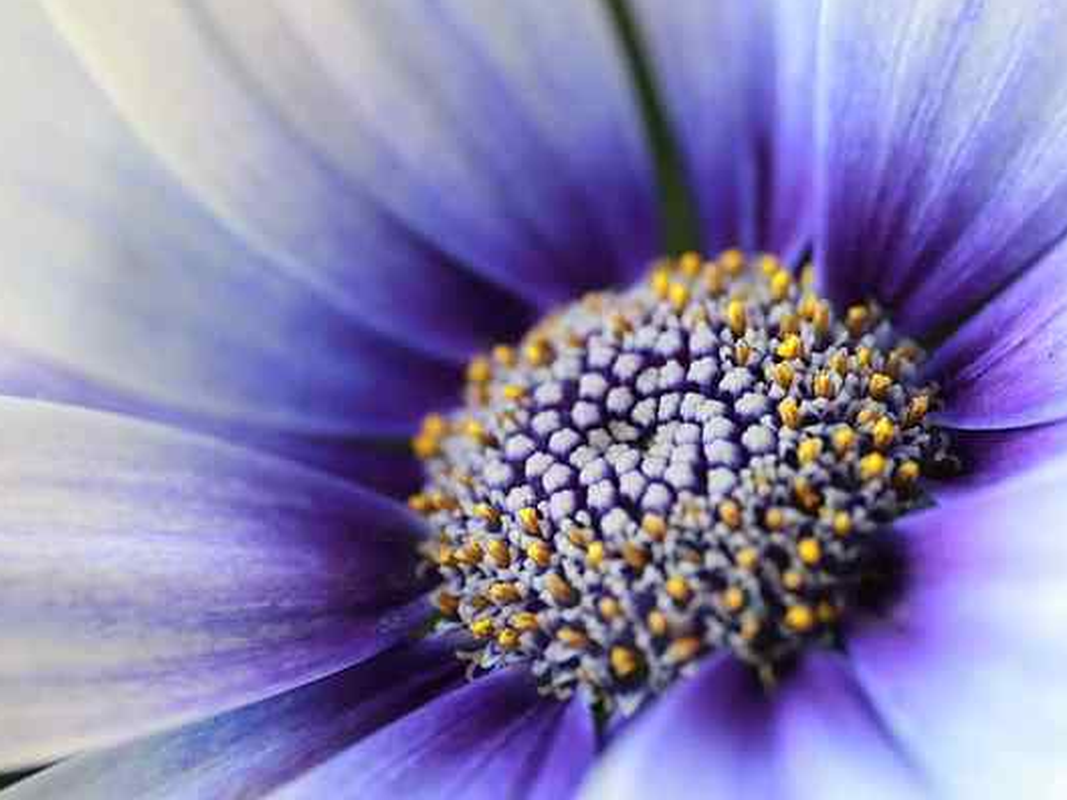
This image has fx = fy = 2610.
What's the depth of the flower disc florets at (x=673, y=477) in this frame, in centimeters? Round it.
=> 7
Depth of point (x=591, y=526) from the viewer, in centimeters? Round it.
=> 7
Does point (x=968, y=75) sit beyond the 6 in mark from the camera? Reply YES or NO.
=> NO
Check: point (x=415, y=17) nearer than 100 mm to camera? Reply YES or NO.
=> YES
